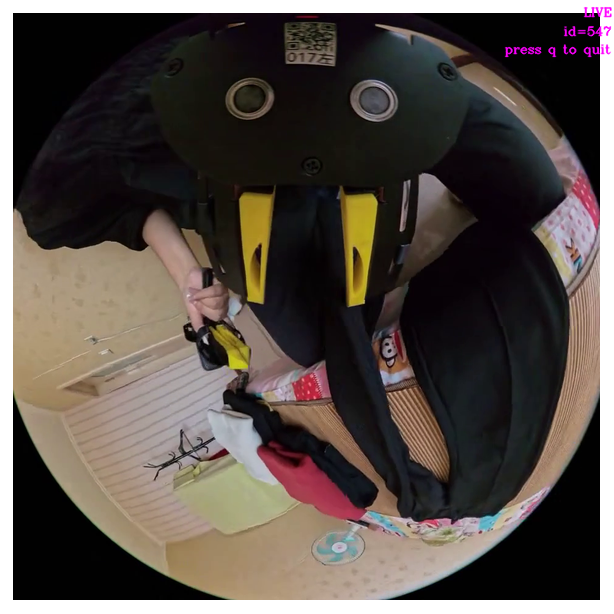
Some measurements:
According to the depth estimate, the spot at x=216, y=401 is 1.73 m from the camera.
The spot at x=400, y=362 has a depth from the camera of 0.20 m.
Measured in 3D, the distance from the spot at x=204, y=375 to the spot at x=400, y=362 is 2.30 m.
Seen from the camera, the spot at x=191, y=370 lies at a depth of 1.75 m.
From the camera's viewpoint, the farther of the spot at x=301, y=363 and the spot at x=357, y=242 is the spot at x=301, y=363.
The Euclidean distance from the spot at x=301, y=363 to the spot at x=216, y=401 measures 2.03 m.
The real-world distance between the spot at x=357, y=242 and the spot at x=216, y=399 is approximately 2.35 m.
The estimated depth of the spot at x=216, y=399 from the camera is 1.74 m.
